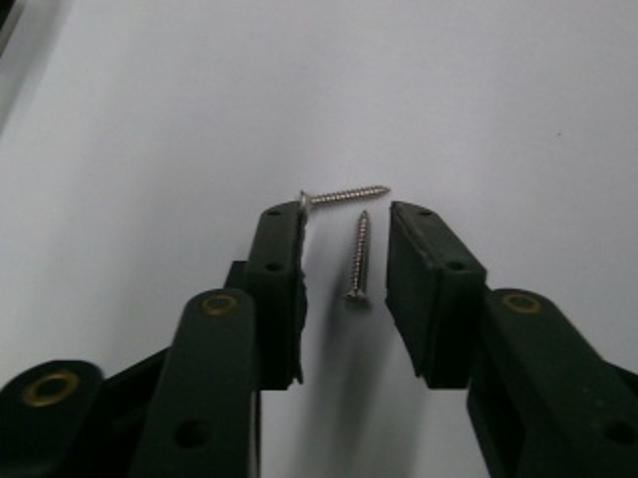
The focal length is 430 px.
From where the camera stands, is the point at column 276, row 214 or the point at column 318, row 72 closer? Answer in a sentence. Answer: Of the two, the point at column 276, row 214 and the point at column 318, row 72, the one nearest the camera is the point at column 276, row 214.
Is a small wood screw in the frame? Reply YES or NO. Answer: YES.
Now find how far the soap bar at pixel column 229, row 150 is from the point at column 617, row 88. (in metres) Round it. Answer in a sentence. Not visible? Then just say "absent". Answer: absent
